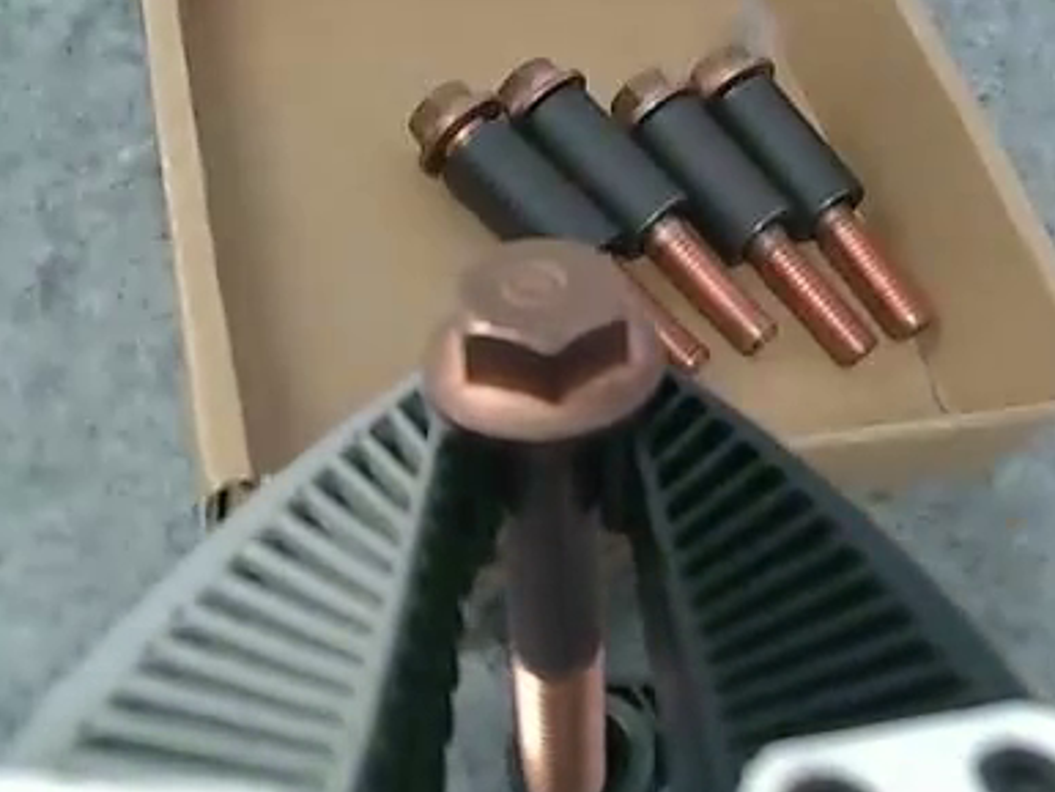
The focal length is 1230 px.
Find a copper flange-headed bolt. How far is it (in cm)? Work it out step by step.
Position in the image: (743, 212)
Edges: (628, 81), (863, 355)
Apparent size = √((863 − 628)² + (355 − 81)²) = 361 px
Real size ≈ 7.7 cm
Depth = focal length × real size ÷ apparent size = 1230 × 7.7 ÷ 361 = 26.2 cm
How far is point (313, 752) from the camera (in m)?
0.080
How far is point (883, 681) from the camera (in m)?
0.084
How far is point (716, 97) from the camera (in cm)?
27.4
